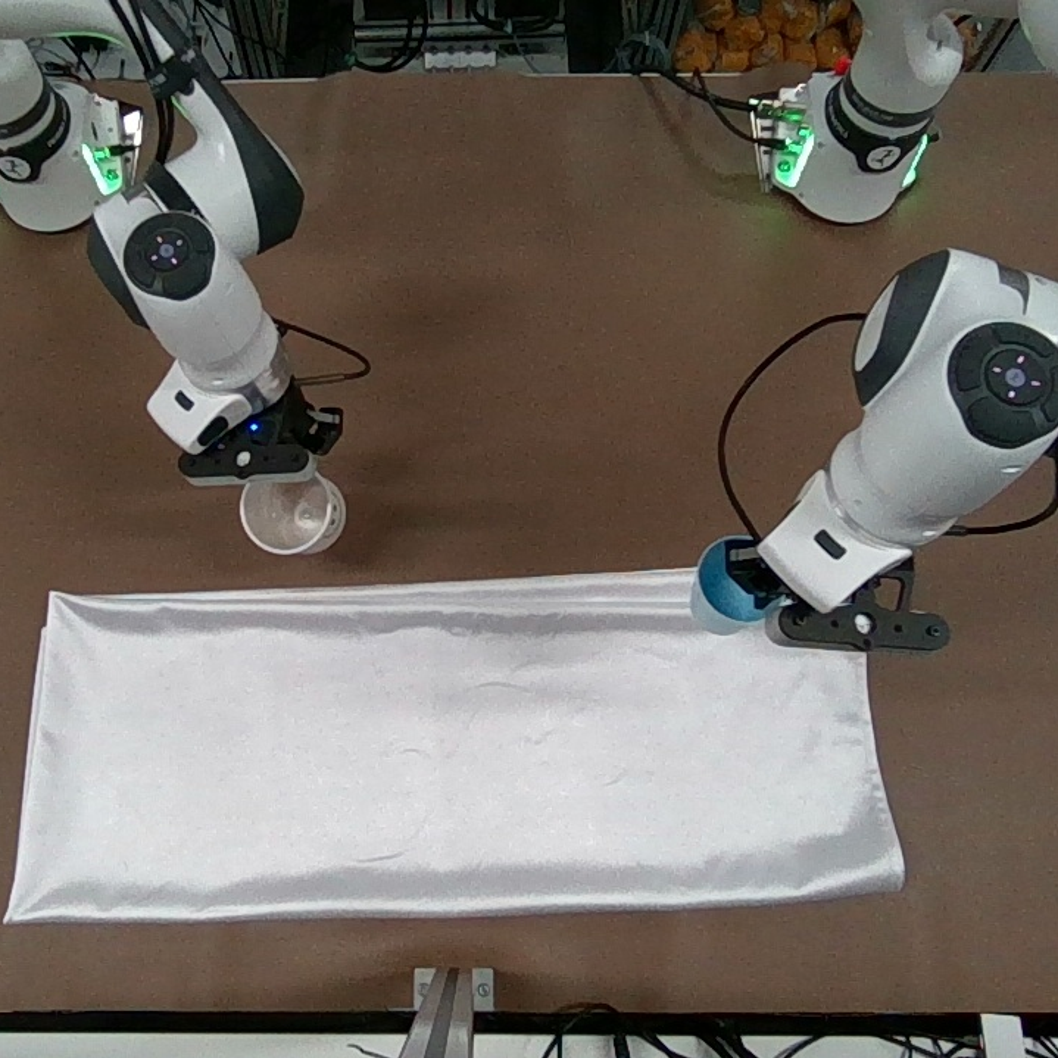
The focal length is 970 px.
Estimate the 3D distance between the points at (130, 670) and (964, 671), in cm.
91.3
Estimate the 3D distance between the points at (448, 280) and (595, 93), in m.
0.360
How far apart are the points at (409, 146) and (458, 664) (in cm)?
70.6
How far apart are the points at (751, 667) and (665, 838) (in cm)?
20.6
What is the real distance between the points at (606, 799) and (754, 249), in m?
0.723
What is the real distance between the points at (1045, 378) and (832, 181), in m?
0.812
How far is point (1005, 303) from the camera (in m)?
0.537
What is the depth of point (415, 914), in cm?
96.7
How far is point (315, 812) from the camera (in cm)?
101.4
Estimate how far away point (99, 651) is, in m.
1.078
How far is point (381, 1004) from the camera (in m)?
0.952
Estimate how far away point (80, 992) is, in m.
0.965
